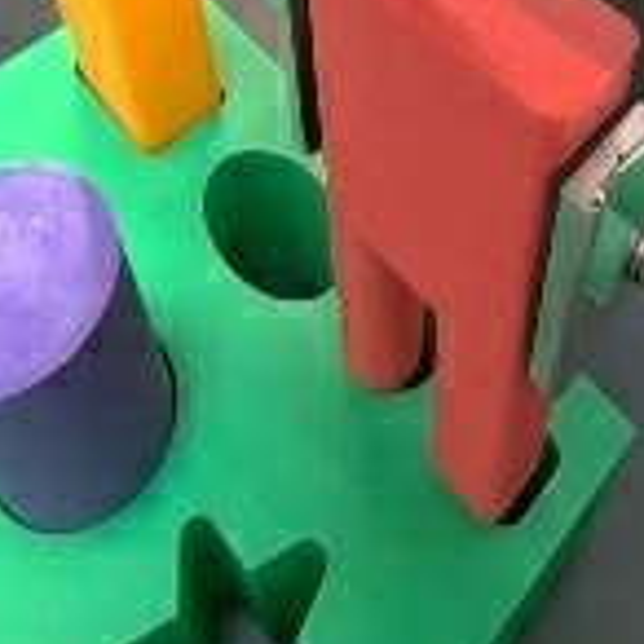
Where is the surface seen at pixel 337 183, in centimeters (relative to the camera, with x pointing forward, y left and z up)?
(15.4, -0.4, 2.3)

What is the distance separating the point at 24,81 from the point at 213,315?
11.0 centimetres

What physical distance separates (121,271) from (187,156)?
89 millimetres

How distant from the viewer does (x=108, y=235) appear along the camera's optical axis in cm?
16.2

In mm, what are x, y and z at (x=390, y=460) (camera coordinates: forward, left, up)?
(187, -19, -28)

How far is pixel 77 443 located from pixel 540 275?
0.348 ft

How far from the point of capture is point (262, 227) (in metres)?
0.265

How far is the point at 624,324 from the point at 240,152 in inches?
6.04

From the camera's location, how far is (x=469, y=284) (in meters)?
0.132

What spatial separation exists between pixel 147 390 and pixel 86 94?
0.117 meters

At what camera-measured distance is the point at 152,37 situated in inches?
8.70

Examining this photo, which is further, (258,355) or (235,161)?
(235,161)

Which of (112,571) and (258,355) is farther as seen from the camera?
(258,355)

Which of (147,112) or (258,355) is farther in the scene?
(147,112)

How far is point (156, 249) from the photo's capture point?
0.225 metres

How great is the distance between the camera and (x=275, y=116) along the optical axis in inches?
9.79

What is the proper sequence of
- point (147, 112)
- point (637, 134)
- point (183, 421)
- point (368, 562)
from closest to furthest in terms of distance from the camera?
point (637, 134)
point (368, 562)
point (183, 421)
point (147, 112)

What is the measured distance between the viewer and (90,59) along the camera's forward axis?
0.243 meters

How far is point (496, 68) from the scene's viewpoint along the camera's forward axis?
0.342 ft

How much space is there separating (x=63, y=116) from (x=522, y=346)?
0.187 m

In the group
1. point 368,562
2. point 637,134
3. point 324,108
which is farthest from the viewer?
point 368,562

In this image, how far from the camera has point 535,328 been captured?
128 mm

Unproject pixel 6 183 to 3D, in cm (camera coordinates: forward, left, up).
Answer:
(17.0, 7.3, 2.4)
